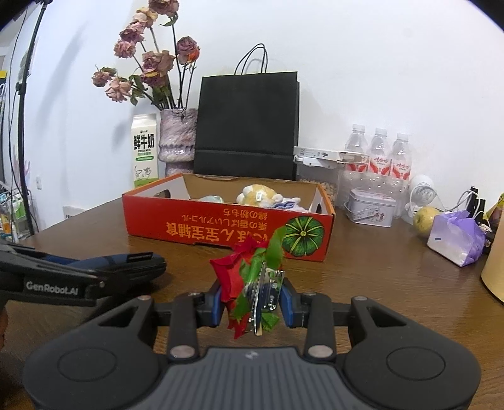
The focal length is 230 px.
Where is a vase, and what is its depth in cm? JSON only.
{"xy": [177, 127], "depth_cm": 55.5}
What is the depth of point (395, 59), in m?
0.430
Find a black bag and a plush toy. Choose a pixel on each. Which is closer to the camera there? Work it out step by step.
Black bag: at (249, 114), depth ≈ 51.0 cm
Plush toy: at (254, 195), depth ≈ 35.5 cm
Compare the depths: 35.5 < 51.0
Answer: plush toy
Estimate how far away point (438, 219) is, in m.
0.349
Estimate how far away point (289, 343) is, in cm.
18.3
